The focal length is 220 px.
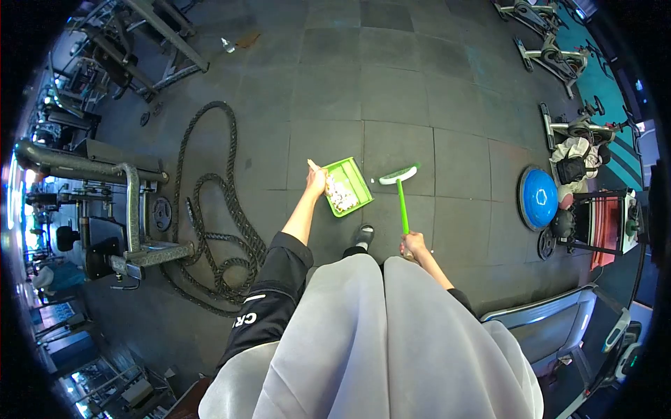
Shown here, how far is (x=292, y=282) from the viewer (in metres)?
0.327

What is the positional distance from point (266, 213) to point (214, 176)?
19.37 inches

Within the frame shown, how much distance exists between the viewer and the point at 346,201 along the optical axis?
133.5cm

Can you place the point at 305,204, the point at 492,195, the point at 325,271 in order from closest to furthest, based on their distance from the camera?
the point at 325,271, the point at 305,204, the point at 492,195

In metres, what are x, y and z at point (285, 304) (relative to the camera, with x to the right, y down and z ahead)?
(-0.072, 0.132, 0.289)

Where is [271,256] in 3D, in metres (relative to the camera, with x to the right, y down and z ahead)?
(-0.108, 0.074, 0.350)

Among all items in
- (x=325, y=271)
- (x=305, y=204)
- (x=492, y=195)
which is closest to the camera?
(x=325, y=271)

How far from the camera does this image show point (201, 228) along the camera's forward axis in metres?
1.338

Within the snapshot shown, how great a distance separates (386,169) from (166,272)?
1887 mm

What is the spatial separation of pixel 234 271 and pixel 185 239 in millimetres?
464

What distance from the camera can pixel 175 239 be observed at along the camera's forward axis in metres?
1.334

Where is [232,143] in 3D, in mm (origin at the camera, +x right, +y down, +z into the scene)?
(-726, -497, 1346)

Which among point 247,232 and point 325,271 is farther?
point 247,232

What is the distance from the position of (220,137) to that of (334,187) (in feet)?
3.030

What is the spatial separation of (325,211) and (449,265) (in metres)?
0.924

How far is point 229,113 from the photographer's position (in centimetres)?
133.6

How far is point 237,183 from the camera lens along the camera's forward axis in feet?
4.440

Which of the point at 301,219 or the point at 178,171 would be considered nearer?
the point at 301,219

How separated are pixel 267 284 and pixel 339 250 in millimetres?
1000

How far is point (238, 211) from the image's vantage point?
1335 millimetres

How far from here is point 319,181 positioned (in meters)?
0.538

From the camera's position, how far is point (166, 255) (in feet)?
3.508
